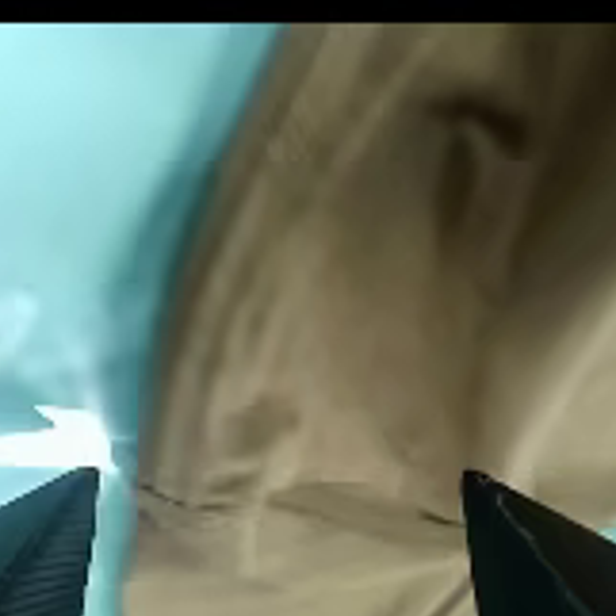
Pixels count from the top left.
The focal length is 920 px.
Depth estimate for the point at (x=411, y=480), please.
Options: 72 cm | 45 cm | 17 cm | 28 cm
28 cm
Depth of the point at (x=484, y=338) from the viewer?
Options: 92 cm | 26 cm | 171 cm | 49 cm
26 cm
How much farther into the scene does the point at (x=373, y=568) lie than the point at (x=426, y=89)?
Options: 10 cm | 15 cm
10 cm
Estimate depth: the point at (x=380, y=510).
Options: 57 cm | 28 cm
28 cm
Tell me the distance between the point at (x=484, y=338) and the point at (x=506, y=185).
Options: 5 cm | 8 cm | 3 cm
5 cm
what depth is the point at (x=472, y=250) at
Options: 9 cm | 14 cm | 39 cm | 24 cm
24 cm
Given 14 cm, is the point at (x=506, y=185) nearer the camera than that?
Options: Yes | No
No
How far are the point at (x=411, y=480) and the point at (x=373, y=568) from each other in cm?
4 cm
